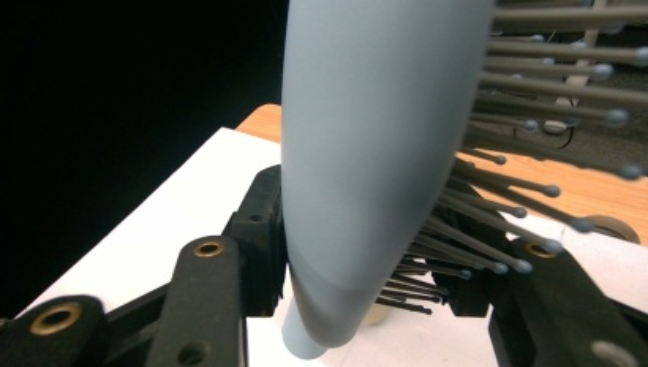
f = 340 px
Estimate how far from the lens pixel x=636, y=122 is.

Its depth is about 45.7 inches.

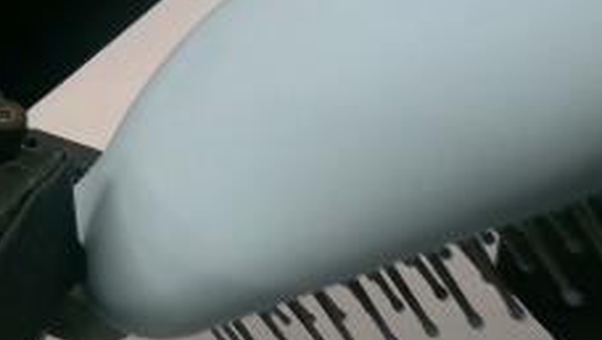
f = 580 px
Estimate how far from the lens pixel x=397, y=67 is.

Its depth is about 2.5 inches.

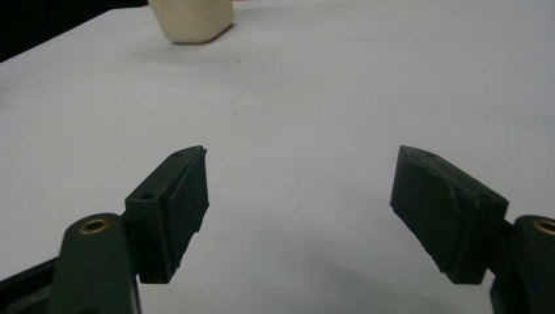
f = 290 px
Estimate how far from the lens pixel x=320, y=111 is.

Its depth is about 8.4 inches.

